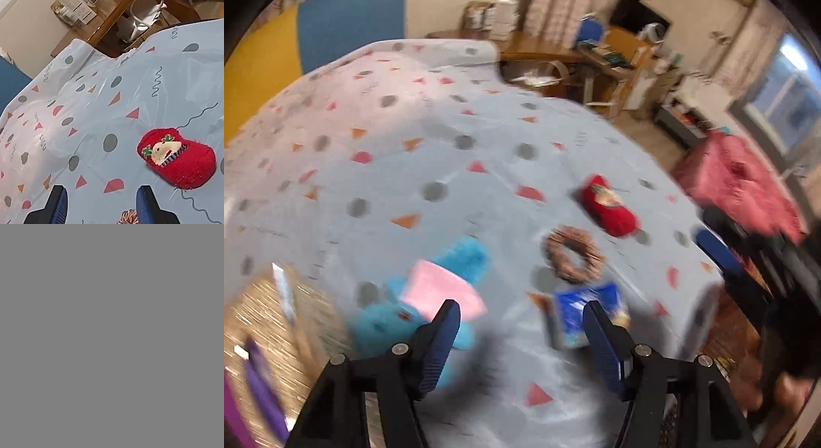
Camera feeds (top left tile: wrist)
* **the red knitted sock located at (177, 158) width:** 52 mm
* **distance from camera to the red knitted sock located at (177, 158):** 240 mm
